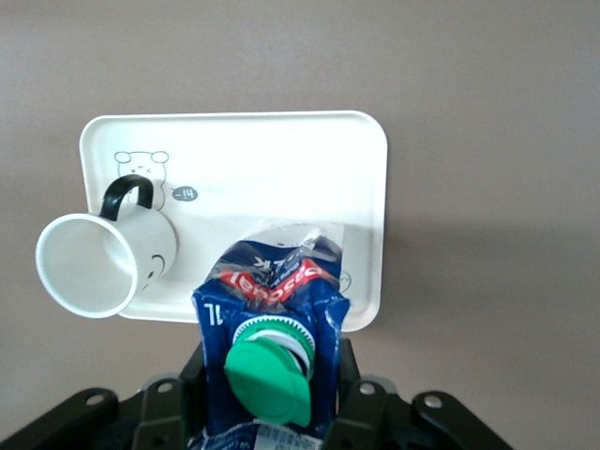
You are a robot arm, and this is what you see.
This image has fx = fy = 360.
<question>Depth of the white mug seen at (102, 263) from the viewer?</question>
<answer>Roughly 38cm.</answer>
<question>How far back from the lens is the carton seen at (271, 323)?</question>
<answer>About 12cm from the camera.</answer>
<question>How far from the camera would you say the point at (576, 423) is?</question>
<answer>The point at (576, 423) sits about 38cm away.</answer>
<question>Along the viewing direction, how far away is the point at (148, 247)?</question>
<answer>Estimated at 34cm.</answer>
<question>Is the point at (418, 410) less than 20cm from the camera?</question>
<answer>Yes</answer>
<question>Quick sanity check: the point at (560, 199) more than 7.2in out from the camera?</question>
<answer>Yes</answer>
